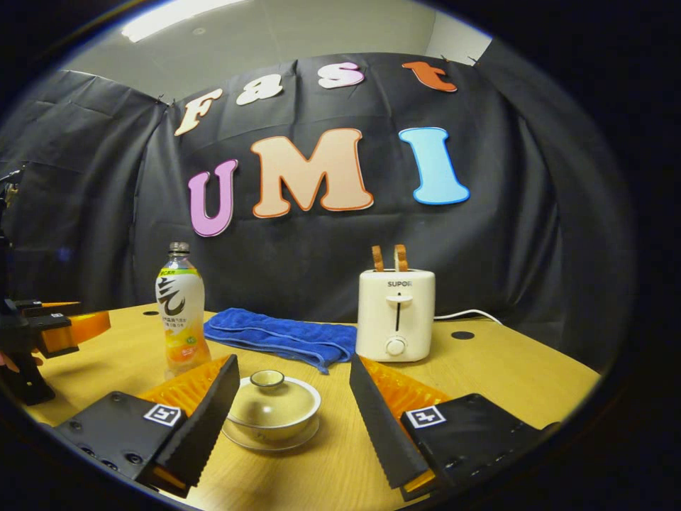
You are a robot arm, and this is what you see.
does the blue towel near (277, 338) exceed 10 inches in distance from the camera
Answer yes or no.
Yes

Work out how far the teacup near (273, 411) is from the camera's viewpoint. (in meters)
0.13 meters

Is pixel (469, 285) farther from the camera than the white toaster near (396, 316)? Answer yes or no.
Yes

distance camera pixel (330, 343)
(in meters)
0.39 meters

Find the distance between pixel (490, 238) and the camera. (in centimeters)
54 centimeters

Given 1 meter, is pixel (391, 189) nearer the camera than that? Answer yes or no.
Yes

